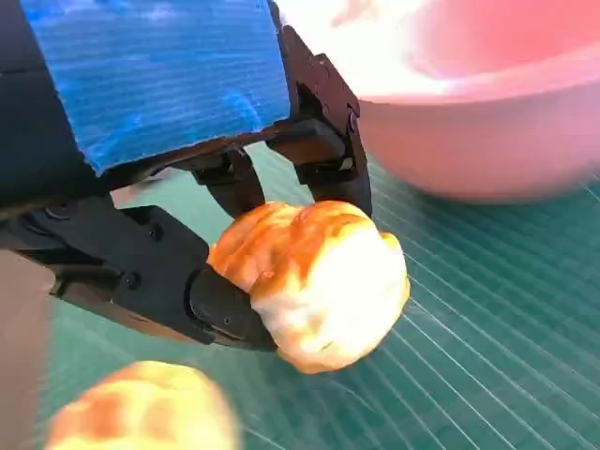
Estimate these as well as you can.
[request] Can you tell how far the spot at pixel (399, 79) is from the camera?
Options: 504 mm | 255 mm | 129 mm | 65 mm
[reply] 255 mm
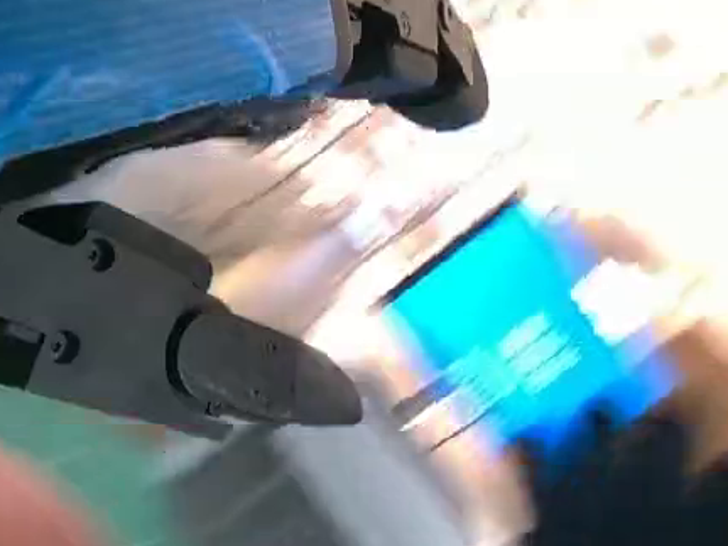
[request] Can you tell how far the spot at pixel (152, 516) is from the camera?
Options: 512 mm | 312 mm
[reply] 512 mm
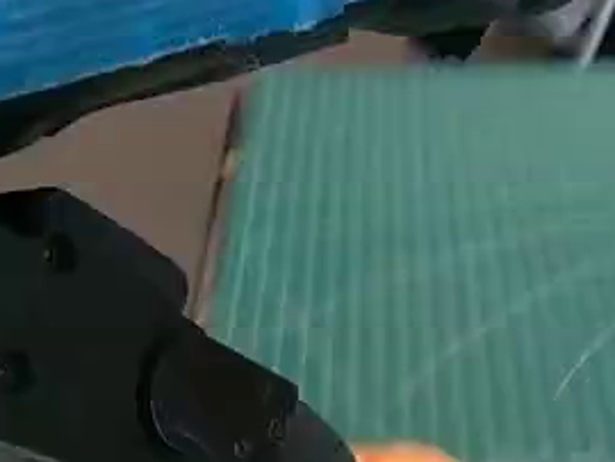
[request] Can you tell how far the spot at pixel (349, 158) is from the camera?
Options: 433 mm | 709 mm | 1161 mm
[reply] 433 mm
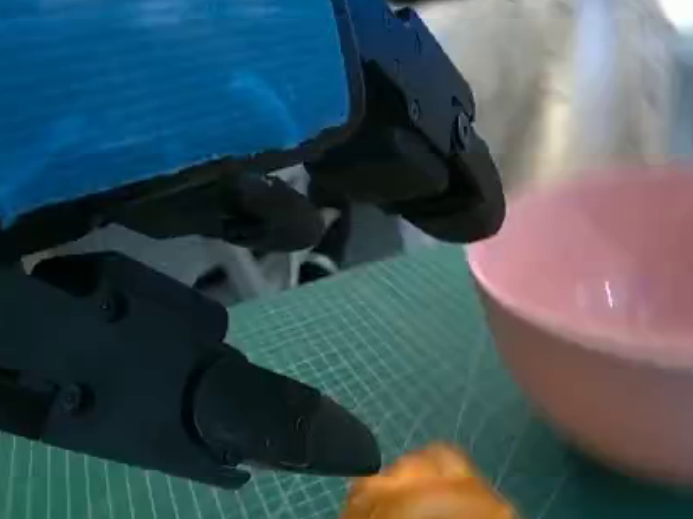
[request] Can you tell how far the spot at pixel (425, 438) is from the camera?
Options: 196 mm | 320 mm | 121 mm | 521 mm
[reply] 320 mm
